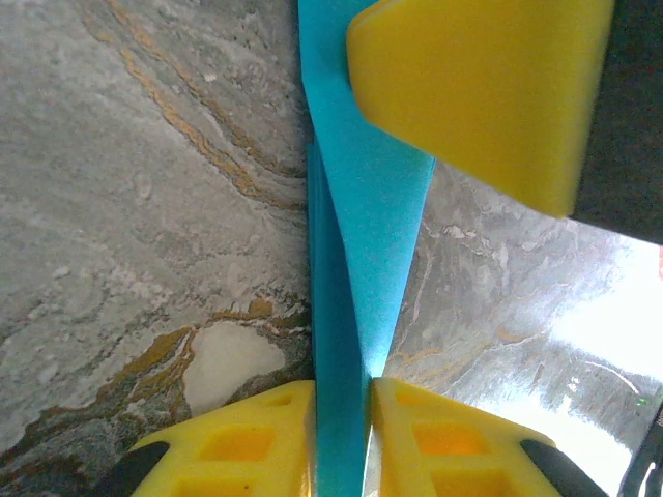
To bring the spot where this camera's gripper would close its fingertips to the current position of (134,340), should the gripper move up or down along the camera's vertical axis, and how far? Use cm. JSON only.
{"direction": "up", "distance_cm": 2.0}

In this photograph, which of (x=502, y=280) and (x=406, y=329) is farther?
(x=502, y=280)

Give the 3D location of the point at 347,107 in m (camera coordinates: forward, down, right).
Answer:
(0.082, -0.029, 0.002)

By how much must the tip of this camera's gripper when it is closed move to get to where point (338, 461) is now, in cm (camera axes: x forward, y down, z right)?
(0.1, 1.4, -0.1)

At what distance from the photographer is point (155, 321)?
7.0cm

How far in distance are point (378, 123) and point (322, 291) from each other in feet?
0.121

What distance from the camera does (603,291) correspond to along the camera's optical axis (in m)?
0.222

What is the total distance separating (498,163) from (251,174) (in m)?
0.044

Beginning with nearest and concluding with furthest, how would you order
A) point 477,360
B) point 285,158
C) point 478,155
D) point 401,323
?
point 478,155 < point 285,158 < point 401,323 < point 477,360

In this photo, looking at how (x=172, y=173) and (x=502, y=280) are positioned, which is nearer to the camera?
(x=172, y=173)

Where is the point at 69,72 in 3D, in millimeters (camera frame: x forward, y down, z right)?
(57, -25, -38)

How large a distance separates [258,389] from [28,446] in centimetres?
3.9

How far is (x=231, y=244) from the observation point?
3.02 inches

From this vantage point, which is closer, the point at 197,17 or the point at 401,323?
the point at 197,17

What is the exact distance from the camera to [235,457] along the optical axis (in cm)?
7.0

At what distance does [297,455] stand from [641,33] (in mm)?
69

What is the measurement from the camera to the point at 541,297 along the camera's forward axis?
17.0 cm

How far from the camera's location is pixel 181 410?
7.5 cm

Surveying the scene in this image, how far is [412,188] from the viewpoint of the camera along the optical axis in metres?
0.094

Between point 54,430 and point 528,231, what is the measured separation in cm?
15.3

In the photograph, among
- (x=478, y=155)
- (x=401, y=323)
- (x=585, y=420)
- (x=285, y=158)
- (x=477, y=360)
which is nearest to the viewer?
(x=478, y=155)

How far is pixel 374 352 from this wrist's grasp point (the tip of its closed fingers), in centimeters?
1.4

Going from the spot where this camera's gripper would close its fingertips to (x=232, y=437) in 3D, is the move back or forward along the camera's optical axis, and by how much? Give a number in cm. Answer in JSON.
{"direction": "back", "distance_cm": 2.2}

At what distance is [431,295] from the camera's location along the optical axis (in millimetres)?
120

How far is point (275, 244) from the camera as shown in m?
0.083

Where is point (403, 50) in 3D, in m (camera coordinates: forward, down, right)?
(0.060, -0.030, 0.010)
